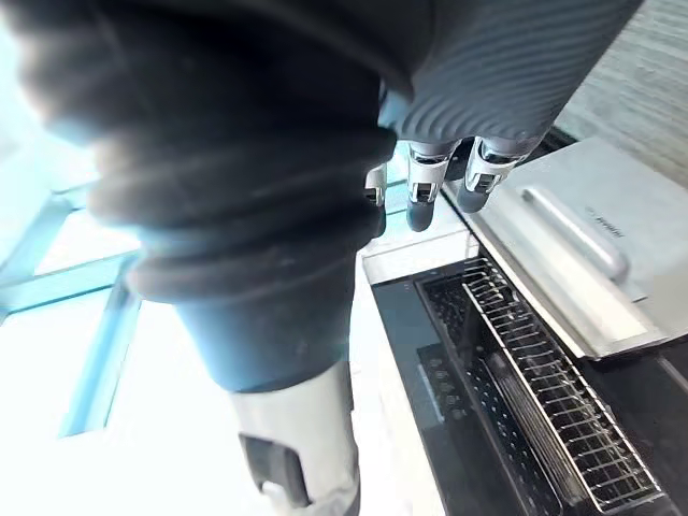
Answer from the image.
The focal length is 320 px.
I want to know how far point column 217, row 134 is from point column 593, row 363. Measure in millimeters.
The estimated distance from point column 593, row 363 to point column 217, row 134 is 689 mm.
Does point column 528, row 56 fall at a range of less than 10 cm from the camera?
Yes
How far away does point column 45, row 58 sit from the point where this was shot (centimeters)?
The z-distance from the camera to point column 45, row 58 is 4.3 cm.
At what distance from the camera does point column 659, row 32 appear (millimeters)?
Point column 659, row 32 lies at roughly 573 mm from the camera.
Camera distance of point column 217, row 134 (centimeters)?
Point column 217, row 134 has a depth from the camera of 4.9 cm.
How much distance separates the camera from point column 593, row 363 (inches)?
Point column 593, row 363 is at a depth of 21.3 in.
